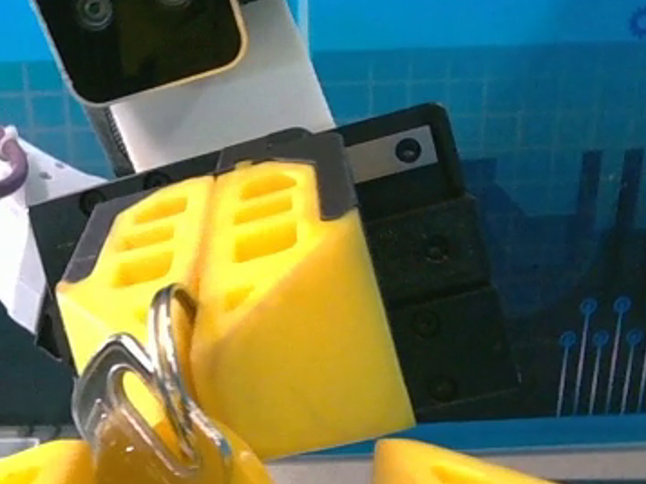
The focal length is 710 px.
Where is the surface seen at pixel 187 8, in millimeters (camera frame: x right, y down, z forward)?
(-29, -51, 149)

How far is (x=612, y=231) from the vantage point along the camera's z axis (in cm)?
79.0

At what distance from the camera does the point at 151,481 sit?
88 millimetres

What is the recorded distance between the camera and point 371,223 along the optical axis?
0.535ft

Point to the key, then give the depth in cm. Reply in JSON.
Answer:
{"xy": [165, 356], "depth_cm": 8.8}

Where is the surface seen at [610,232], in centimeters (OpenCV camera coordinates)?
(29.8, -1.1, 79.0)

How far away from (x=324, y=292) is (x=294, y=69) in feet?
0.288

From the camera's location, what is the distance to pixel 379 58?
2.266 ft

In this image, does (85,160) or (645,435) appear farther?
(645,435)

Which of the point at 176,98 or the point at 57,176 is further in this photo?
the point at 57,176

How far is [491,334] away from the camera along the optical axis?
162 millimetres

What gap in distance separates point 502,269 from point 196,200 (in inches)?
27.16

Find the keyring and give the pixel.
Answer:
[167, 477]

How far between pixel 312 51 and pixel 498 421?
466mm

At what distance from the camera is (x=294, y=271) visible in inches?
3.88

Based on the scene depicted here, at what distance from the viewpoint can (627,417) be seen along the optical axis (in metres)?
0.867

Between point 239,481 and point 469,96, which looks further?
point 469,96

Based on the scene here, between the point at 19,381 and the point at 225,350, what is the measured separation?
2.453 feet

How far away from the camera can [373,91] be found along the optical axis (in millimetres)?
700
